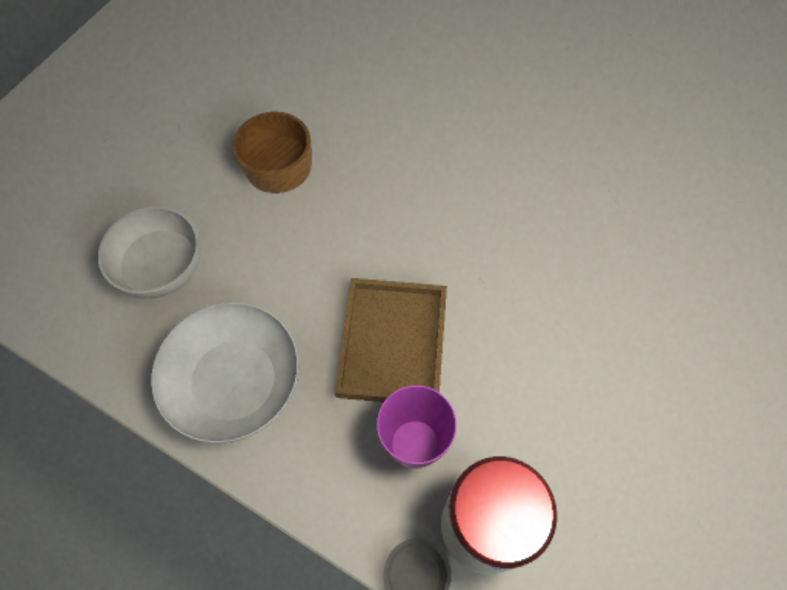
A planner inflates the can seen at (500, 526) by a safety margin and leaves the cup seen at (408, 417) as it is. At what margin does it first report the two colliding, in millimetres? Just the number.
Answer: 21
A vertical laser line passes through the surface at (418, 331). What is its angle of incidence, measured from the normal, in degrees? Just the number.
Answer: 0
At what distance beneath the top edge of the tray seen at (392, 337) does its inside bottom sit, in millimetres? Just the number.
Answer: 12
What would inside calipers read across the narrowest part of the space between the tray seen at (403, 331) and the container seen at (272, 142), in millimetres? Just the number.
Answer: 129
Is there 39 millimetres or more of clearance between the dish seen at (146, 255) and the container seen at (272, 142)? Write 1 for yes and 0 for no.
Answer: 1
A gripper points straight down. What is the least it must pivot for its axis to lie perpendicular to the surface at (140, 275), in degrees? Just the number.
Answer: 0
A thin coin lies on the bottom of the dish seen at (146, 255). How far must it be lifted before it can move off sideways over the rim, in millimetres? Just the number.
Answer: 27
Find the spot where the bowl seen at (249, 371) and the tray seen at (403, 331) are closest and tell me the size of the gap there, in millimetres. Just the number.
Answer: 35
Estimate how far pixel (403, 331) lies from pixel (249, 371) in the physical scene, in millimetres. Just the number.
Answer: 147
